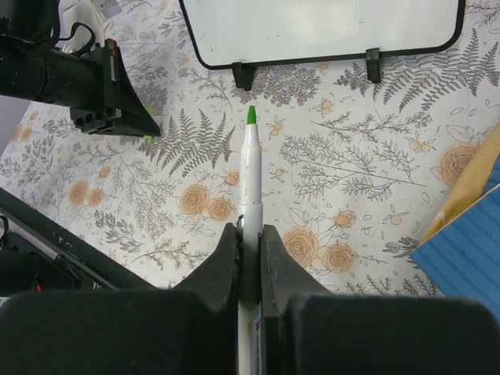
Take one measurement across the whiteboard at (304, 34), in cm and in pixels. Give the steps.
Actual span ≈ 29.5 cm
Opposite edges: (191, 34), (458, 34)
Apparent span = 458 − 191 = 267 px
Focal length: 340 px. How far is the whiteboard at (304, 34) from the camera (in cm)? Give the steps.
Distance from the camera = focal length × actual span / apparent span = 340 × 29.5 / 267 = 37.6 cm
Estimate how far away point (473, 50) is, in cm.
33.2
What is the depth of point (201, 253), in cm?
38.9
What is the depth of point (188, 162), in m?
0.44
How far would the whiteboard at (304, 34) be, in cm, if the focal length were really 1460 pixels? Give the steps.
Distance from the camera = focal length × actual span / apparent span = 1460 × 29.5 / 267 = 161.3 cm
